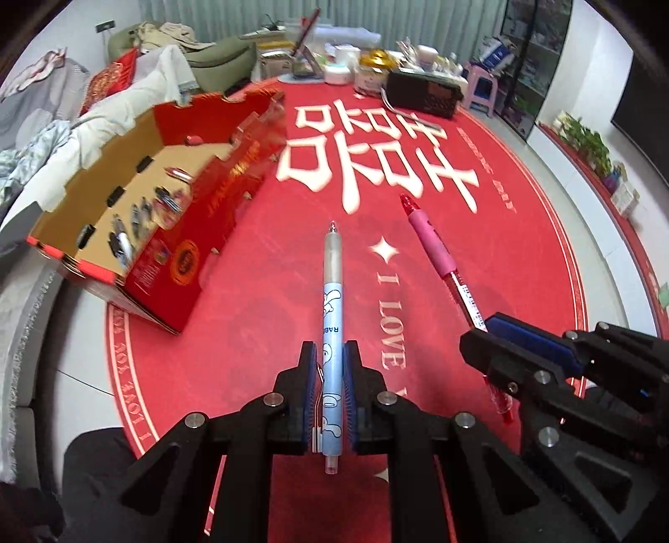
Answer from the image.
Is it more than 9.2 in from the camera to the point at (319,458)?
no
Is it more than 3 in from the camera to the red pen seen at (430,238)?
yes
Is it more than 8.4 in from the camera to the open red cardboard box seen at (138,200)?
yes
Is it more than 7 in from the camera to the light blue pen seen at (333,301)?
no
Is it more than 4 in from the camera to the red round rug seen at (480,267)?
yes
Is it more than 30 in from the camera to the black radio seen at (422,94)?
no
